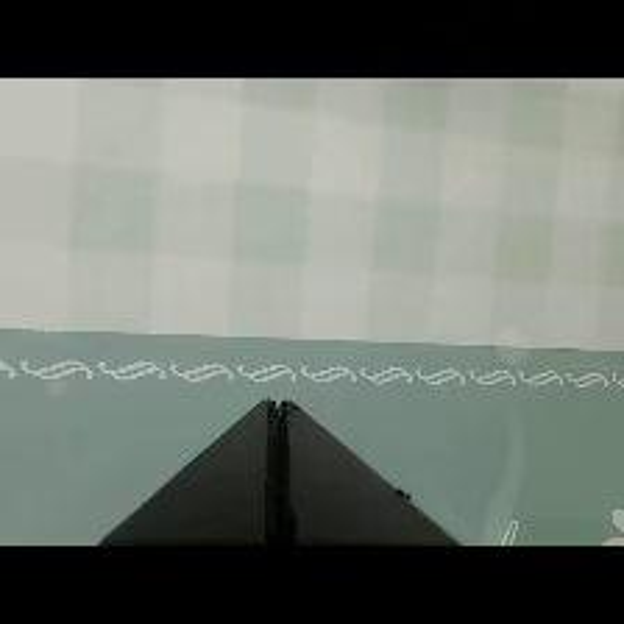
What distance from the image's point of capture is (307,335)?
357 millimetres

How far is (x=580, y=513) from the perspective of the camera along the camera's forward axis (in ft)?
1.39

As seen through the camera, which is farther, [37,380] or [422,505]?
[422,505]

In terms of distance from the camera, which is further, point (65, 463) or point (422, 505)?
point (422, 505)

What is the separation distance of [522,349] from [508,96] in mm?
148

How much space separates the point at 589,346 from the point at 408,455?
138 mm

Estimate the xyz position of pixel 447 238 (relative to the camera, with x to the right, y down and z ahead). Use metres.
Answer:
(0.088, -0.048, 0.379)

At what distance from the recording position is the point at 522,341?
40.1cm

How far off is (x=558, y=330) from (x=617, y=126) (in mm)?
130

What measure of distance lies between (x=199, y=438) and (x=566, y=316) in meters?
0.23

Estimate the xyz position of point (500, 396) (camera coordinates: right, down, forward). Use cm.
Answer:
(12.5, 4.4, 39.9)

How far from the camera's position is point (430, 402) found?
384mm

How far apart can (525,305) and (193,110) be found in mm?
221

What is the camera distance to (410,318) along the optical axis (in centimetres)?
37.6

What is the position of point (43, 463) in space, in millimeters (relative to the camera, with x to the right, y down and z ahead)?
(-118, 67, 318)

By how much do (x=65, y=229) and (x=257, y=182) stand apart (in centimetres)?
9.7

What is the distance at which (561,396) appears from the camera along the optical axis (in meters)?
0.41

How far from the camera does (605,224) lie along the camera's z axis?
1.356 feet

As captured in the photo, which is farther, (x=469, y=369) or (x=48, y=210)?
(x=469, y=369)

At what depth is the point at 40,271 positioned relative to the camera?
12.29 inches

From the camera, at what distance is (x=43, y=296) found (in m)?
0.31
